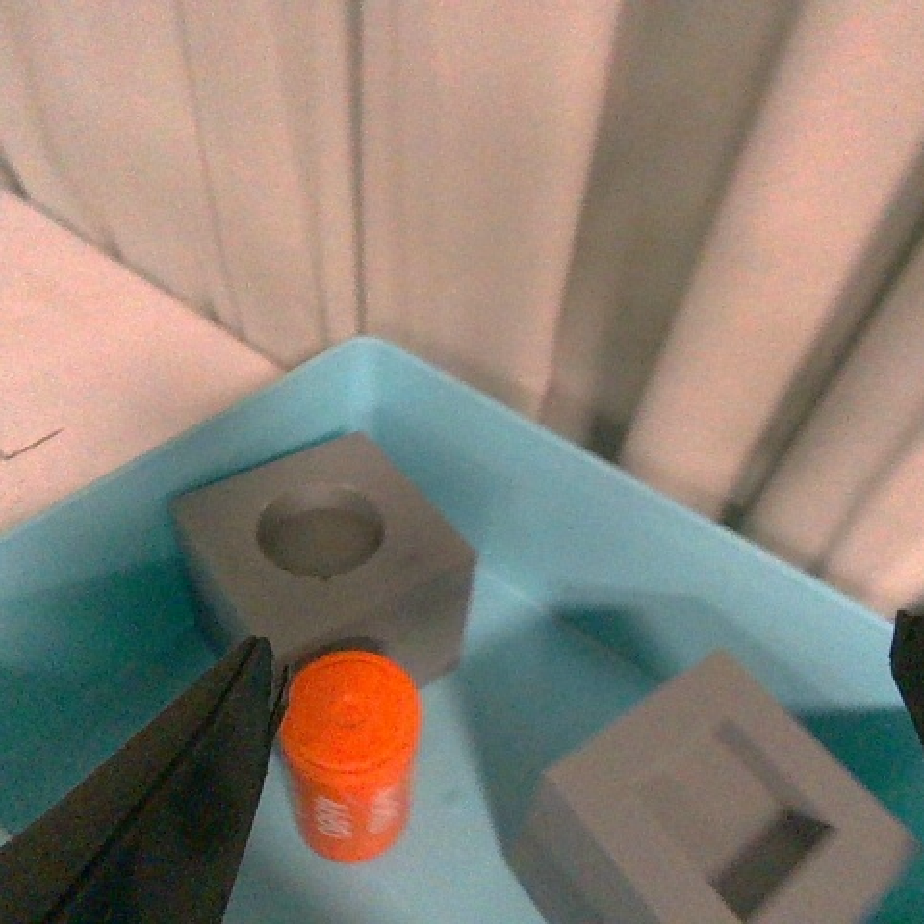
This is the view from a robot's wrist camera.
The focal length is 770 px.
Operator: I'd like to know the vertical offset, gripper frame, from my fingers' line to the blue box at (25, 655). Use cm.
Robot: 13.5 cm down
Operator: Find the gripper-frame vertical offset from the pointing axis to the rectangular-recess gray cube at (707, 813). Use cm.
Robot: 15.2 cm down
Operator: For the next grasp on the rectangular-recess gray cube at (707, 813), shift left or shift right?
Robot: right
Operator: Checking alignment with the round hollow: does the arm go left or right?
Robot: left
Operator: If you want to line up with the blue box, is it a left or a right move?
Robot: left
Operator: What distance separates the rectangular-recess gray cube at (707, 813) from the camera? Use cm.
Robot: 24.9 cm
